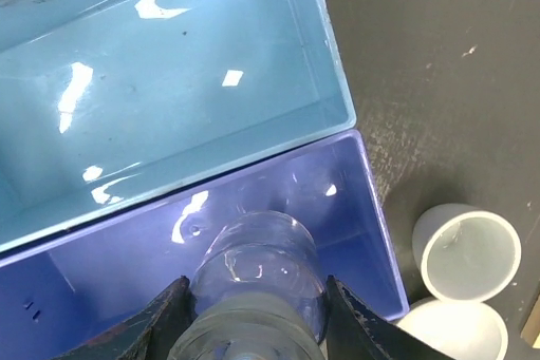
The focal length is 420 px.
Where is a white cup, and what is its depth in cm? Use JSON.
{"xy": [465, 246], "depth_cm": 20.8}
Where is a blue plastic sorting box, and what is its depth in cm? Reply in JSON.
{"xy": [92, 95], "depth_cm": 18.8}
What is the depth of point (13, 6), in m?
0.134
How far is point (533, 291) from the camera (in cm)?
23.5
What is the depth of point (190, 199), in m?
0.208
